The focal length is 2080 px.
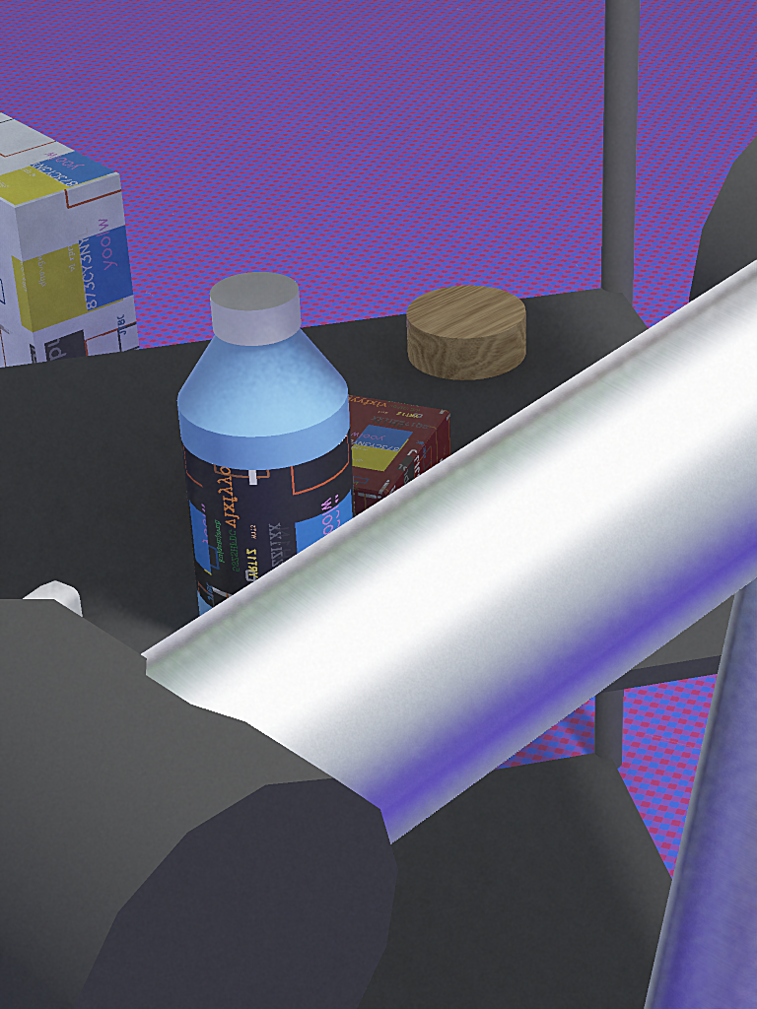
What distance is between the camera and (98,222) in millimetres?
1003

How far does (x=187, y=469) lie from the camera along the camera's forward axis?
723 millimetres

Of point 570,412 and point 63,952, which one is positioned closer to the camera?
point 63,952

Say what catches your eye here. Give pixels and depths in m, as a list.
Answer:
- bottle [261, 438]: 0.697 m

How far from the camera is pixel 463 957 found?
3.294 feet

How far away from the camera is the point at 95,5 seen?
2.306 metres

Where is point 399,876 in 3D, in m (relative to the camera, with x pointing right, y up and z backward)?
(0.011, -0.188, -1.055)

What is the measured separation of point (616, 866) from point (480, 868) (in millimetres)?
69

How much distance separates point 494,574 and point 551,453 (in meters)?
0.035

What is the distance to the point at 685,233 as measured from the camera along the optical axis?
67.92 inches

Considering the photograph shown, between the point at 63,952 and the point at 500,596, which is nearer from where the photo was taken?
the point at 63,952

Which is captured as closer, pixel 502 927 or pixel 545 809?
pixel 502 927

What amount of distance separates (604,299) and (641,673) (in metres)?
0.293

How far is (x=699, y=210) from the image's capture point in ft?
5.784

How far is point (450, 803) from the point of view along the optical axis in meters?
1.102

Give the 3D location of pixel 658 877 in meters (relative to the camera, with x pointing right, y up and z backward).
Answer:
(0.141, -0.187, -1.046)

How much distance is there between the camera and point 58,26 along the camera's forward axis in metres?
2.250

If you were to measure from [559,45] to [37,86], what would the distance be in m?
0.530
